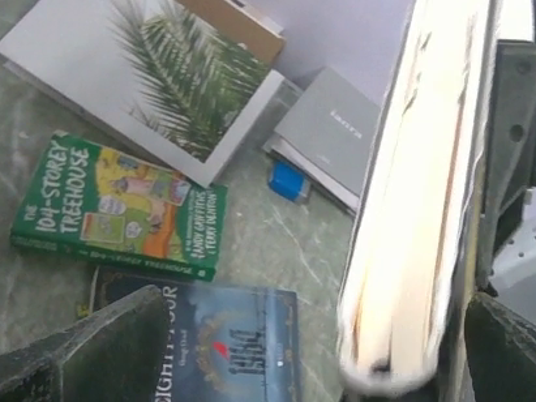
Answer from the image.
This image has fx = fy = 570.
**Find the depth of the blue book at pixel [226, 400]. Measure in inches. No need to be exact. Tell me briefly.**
21 inches.

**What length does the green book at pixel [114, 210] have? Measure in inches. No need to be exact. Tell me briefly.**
Approximately 8 inches.

